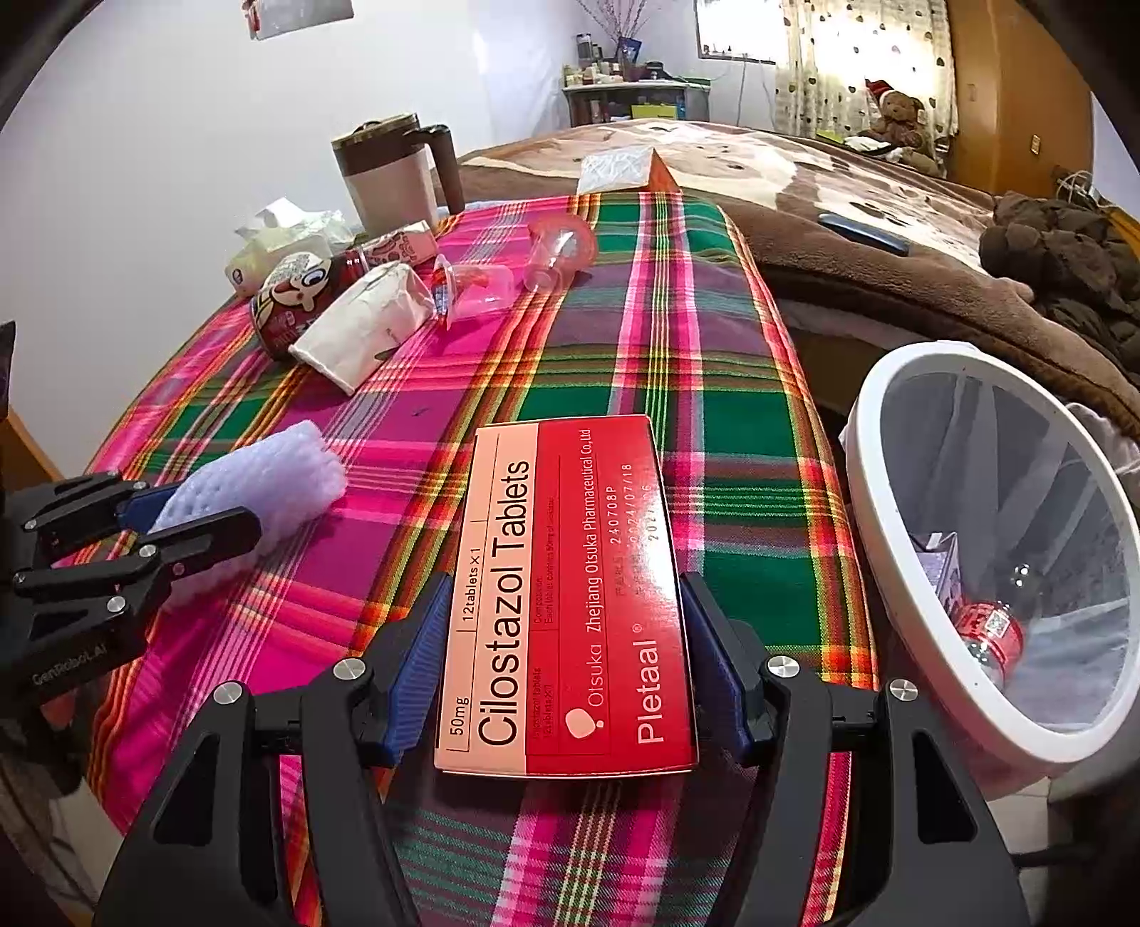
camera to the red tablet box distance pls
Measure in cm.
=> Close to 10.2 cm.
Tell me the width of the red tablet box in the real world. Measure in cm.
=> My estimate is 5.6 cm.
